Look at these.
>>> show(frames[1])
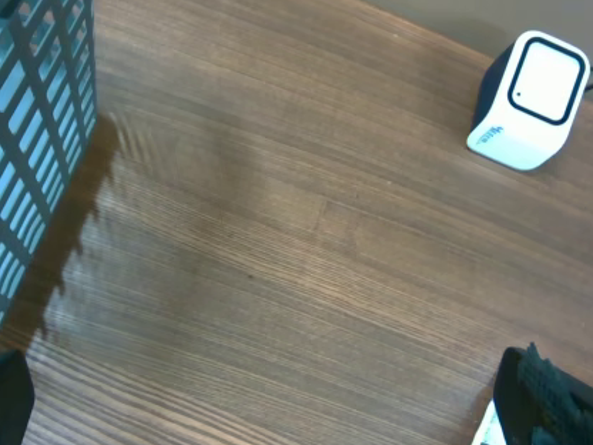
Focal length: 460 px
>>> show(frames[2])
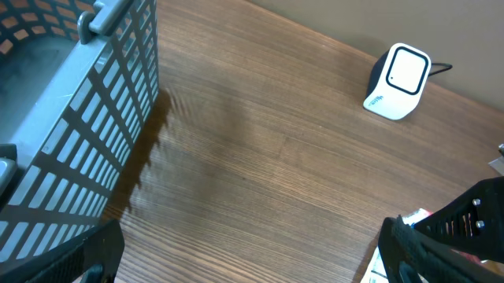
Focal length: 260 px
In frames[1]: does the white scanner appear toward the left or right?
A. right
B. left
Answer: A. right
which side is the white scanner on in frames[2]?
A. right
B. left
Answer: A. right
